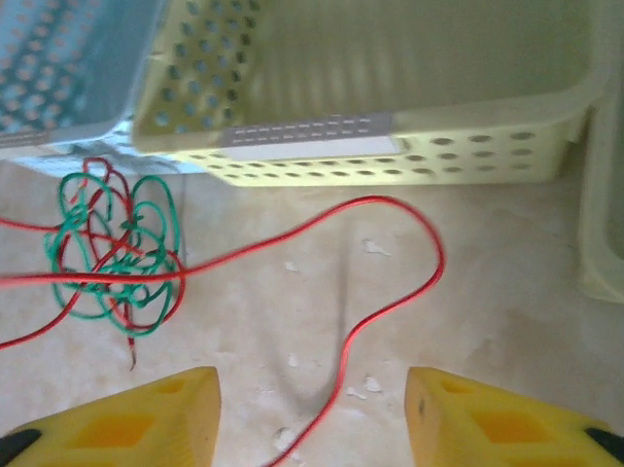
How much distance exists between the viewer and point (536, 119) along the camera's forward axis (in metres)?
0.123

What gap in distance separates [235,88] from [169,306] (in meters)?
0.155

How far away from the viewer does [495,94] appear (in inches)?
8.45

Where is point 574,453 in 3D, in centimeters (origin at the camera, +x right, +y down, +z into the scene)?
(3.8, 3.2, 5.8)

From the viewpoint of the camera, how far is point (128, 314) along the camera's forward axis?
0.932ft

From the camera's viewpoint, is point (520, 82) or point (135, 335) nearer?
point (520, 82)

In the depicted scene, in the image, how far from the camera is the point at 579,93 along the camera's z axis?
120mm

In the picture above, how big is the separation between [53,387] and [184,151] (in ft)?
0.770

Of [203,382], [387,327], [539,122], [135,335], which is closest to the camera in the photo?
[203,382]

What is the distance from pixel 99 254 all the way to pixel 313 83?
21.2 centimetres

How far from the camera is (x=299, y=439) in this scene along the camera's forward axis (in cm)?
21.1

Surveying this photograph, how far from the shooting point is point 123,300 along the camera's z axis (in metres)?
0.280

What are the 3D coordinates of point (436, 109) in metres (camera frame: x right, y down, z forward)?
(0.042, -0.042, 0.138)

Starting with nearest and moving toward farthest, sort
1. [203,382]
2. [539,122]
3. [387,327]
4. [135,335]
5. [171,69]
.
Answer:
[203,382] → [539,122] → [387,327] → [171,69] → [135,335]

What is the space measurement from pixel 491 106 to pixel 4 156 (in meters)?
0.311

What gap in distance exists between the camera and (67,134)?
230 millimetres

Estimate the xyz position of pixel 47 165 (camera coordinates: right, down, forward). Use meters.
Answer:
(-0.205, -0.053, 0.311)

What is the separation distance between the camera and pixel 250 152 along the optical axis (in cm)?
17.5

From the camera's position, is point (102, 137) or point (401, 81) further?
point (401, 81)

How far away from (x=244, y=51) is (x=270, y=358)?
0.209 metres

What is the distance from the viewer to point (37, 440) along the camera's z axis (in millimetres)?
61

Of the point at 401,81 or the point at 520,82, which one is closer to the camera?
the point at 520,82

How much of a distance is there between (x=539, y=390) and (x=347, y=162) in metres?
0.133
